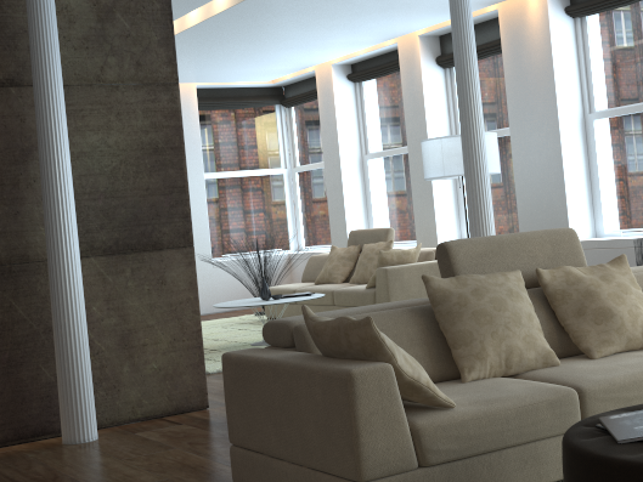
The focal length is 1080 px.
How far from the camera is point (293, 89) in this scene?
14754 mm

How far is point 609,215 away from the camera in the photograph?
394 inches

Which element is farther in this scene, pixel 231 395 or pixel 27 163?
pixel 27 163

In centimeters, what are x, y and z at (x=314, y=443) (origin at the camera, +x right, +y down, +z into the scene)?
(-3, 71, 379)

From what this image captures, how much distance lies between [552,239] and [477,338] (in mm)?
877

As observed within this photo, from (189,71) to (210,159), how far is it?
79.6 inches

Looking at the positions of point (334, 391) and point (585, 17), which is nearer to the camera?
point (334, 391)

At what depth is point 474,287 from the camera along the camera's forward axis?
14.8 ft

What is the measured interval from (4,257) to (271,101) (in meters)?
9.11

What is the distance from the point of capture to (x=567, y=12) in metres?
10.1

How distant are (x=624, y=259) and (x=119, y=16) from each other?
3.29 m

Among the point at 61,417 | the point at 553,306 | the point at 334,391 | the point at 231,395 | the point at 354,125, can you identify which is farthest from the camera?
the point at 354,125

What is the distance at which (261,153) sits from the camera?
49.0ft

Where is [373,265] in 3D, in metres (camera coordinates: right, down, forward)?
(0.53, 0.25, 11.02)

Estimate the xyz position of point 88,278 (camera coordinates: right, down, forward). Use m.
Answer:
(-1.35, 0.22, 6.27)

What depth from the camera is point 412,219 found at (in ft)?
41.7

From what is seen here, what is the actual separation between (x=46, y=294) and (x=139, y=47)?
5.16ft

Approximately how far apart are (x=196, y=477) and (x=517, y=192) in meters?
6.46

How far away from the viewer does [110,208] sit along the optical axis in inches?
250

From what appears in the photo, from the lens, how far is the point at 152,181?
21.3 feet

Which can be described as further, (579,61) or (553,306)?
(579,61)

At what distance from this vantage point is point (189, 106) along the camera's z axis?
14.0 meters

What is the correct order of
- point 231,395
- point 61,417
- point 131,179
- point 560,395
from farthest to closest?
point 131,179 > point 61,417 > point 231,395 > point 560,395
